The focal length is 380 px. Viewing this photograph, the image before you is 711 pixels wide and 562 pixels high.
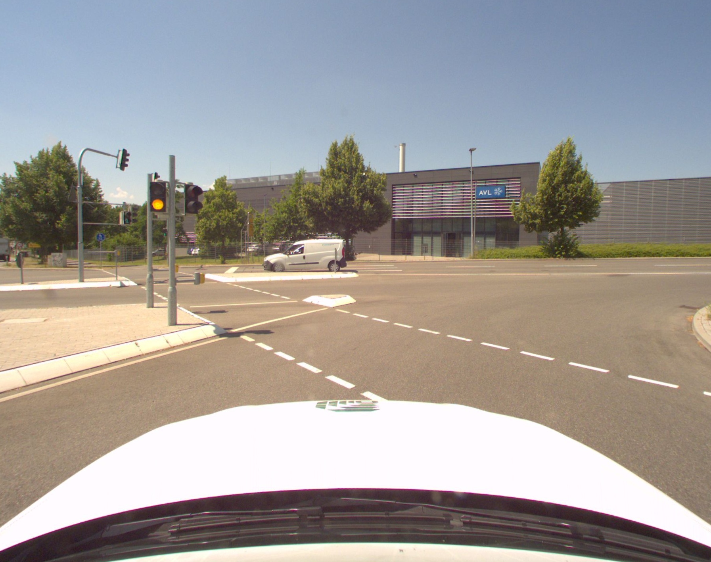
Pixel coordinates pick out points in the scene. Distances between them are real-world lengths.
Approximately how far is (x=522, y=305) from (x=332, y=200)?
1976cm

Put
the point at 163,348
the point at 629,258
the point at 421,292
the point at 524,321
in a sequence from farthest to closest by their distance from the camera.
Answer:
the point at 629,258
the point at 421,292
the point at 524,321
the point at 163,348

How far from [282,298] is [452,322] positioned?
5.71m

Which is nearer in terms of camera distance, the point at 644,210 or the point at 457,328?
the point at 457,328

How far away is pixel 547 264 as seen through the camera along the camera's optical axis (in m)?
24.7

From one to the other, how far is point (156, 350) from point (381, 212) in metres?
25.6

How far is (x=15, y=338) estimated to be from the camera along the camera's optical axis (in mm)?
6117

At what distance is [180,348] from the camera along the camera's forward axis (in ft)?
20.6

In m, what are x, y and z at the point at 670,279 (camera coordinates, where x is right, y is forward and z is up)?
(13.88, 17.56, 0.12)

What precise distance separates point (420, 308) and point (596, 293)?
23.8 ft

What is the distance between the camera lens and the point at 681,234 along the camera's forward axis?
41445 millimetres

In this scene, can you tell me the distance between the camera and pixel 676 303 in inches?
467

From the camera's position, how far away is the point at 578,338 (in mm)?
7304

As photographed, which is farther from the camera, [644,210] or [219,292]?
[644,210]

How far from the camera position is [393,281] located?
17.2 m

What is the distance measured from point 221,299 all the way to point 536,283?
40.7ft

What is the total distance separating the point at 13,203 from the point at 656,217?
62.2 meters

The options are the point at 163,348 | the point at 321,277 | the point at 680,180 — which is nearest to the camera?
the point at 163,348

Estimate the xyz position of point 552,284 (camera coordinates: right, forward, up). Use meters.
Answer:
(8.05, 16.14, -0.09)

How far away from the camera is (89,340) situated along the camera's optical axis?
6.01m

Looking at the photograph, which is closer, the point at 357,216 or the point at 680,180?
the point at 357,216

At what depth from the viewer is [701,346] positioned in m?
6.80

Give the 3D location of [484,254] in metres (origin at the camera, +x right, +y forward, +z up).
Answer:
(11.35, 34.33, 2.41)
